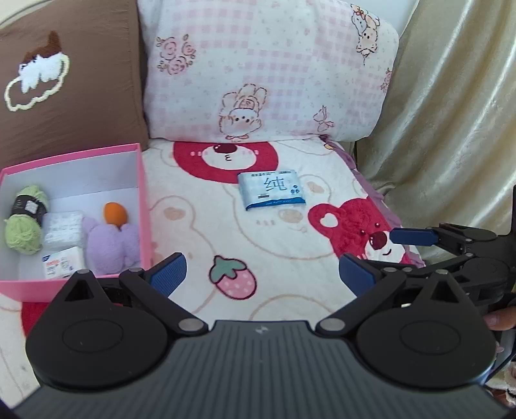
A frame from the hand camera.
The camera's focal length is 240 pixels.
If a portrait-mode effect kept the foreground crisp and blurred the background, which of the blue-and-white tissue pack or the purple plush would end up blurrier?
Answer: The blue-and-white tissue pack.
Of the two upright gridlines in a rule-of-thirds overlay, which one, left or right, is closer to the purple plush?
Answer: Left.
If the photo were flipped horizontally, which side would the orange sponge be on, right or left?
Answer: Right.
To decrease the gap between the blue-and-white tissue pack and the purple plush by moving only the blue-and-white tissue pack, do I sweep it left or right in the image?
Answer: Left.
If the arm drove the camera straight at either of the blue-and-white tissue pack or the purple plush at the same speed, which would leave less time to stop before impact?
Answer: The purple plush.
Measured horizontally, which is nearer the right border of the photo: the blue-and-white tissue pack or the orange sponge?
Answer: The blue-and-white tissue pack.
